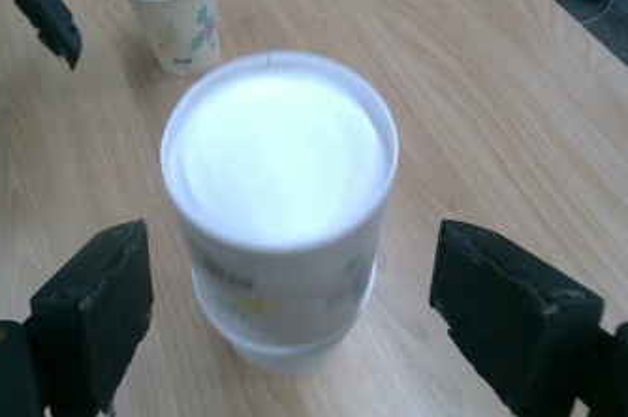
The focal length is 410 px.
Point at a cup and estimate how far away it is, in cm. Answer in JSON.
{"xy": [177, 21], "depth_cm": 28.7}
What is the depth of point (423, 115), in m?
0.308
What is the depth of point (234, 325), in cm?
14.7
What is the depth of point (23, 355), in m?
0.060
